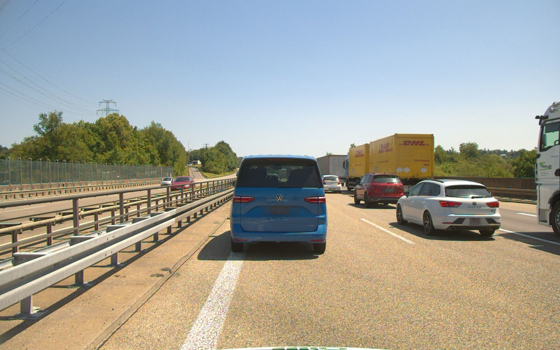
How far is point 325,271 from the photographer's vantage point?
7615 millimetres

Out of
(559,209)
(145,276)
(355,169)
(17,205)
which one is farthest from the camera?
(355,169)

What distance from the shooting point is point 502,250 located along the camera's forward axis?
9.85 meters

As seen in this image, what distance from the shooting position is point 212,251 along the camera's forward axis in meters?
9.41

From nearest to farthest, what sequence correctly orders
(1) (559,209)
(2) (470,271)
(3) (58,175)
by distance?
(2) (470,271) < (1) (559,209) < (3) (58,175)

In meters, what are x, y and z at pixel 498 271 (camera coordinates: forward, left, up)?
(7.67, -3.48, -1.55)

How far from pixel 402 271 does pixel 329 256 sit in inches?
66.9

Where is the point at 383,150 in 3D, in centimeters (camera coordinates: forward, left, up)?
(3243, -685, 140)

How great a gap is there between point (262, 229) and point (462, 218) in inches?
227

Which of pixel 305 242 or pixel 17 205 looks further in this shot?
pixel 305 242

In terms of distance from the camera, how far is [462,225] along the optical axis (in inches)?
461

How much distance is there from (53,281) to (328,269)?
14.3ft

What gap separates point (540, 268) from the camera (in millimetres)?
7992

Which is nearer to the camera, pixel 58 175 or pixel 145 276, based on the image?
pixel 145 276

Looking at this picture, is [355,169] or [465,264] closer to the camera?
[465,264]

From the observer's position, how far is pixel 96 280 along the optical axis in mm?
6277

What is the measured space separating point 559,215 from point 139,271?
10752 millimetres

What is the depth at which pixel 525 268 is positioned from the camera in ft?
25.9

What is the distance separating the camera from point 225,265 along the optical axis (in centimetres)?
794

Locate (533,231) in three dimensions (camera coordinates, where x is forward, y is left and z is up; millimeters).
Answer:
(13311, -7036, -1585)

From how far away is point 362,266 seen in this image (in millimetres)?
7976

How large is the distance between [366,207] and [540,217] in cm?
932

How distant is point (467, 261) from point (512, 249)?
7.22 ft
